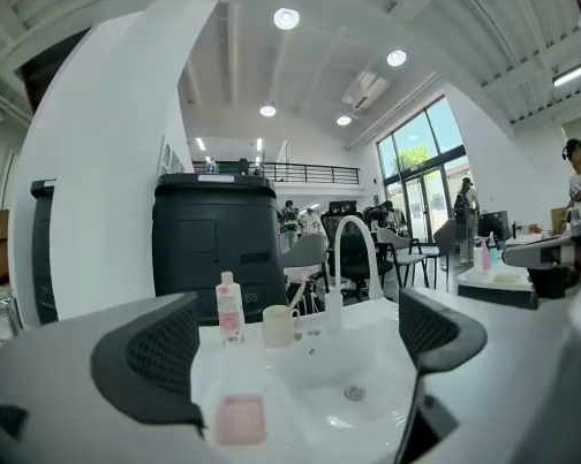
Query: Measure how far point (363, 321) and the cup at (277, 325) are from each other. [feet] Number only.
Result: 0.9
Query: Compared with point (301, 191), is the cup at (277, 325) farther from the camera?
Result: no
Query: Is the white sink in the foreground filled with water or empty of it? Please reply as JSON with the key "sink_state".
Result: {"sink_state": "empty"}
Query: Please report the distance between the lens and point (442, 139). [feet] Number only.
Result: 11.3
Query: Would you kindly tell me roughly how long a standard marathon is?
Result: A standard marathon is about 42.2 kilometres long.
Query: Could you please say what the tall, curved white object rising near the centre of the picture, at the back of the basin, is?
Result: A faucet
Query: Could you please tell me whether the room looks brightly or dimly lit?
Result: Brightly lit
